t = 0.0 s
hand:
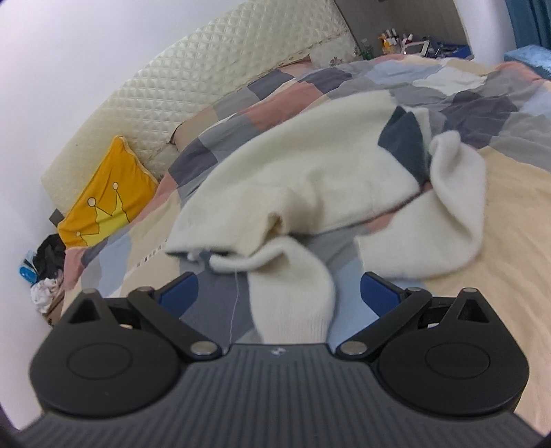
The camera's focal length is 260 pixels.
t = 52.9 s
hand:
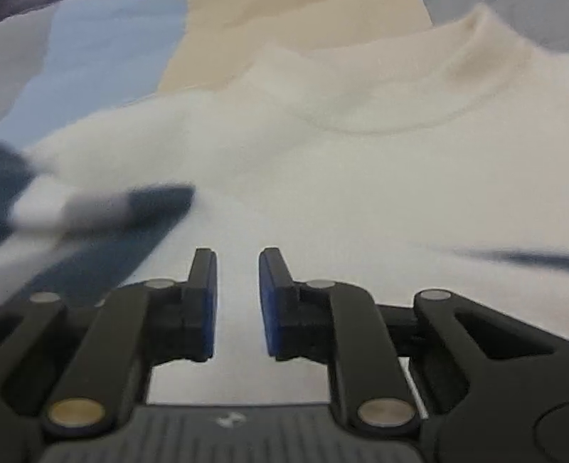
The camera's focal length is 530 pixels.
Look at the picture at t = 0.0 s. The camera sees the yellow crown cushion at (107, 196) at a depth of 94 cm.
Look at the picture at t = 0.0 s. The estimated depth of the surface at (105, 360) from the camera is 4 cm.
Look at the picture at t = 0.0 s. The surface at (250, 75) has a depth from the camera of 102 cm.
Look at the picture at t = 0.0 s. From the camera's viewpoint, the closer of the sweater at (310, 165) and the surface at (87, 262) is the sweater at (310, 165).
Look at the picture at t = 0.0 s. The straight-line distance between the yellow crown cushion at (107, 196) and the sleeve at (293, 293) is 103 cm.
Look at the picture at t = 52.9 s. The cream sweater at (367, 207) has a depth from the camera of 27 cm.
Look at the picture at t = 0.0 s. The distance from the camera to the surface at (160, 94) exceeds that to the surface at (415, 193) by 65 cm.
